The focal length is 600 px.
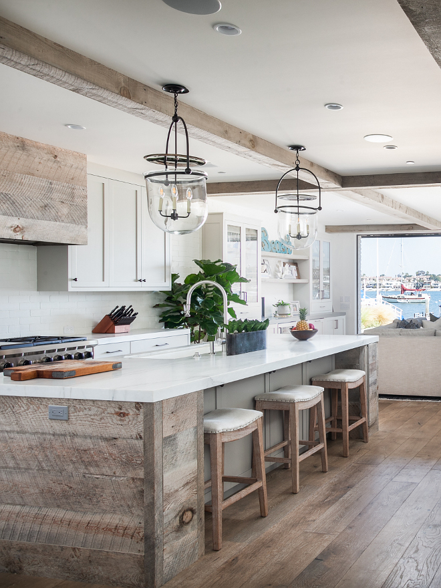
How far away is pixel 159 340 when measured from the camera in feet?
19.3

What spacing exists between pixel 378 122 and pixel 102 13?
2286 millimetres

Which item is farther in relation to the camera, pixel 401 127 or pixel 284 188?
pixel 284 188

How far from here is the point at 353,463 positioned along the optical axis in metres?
4.42

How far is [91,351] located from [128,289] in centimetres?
105

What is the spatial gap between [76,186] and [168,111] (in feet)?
5.71

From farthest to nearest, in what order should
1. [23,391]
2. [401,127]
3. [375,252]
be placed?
1. [375,252]
2. [401,127]
3. [23,391]

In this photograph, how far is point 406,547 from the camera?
9.43 feet

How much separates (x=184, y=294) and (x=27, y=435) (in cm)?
402

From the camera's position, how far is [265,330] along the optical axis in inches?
163

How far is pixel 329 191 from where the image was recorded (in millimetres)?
6383

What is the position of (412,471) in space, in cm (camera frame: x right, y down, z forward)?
(133, 123, 416)

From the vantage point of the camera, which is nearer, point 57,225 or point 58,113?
point 58,113

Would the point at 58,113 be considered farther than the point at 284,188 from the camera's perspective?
No

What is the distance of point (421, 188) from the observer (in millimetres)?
6828

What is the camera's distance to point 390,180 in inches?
237

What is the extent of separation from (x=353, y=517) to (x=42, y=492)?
1691mm

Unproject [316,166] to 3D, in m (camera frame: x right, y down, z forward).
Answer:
(0.90, -1.20, 5.61)

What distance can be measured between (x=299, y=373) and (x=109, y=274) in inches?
82.2

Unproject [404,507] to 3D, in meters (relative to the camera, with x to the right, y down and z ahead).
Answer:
(1.06, 1.23, 3.46)

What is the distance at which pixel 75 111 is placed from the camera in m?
3.88

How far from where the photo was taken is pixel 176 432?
2602mm

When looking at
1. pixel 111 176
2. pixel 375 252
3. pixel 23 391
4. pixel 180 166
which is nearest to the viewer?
pixel 23 391
